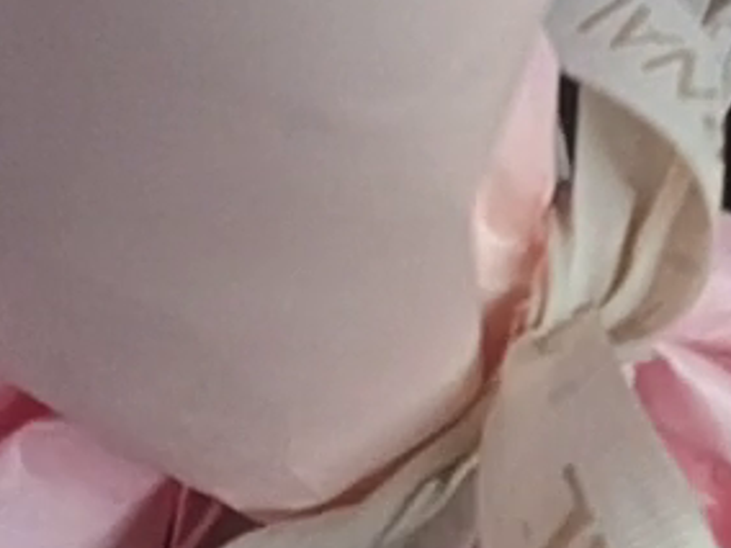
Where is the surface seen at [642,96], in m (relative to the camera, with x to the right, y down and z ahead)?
(0.034, -0.022, 0.101)

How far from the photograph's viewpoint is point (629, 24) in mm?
109

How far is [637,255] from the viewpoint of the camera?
9.7cm

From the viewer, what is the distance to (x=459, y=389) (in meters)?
0.09

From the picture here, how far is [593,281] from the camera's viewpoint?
0.10 meters

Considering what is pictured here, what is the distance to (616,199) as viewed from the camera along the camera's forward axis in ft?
0.32

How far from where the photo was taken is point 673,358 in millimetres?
107

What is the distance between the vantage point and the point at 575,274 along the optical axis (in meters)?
0.10

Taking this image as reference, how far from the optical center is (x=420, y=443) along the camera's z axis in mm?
88

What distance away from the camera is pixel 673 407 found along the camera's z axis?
10.8 cm

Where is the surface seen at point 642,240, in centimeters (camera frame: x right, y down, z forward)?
(3.2, -0.4, 9.7)
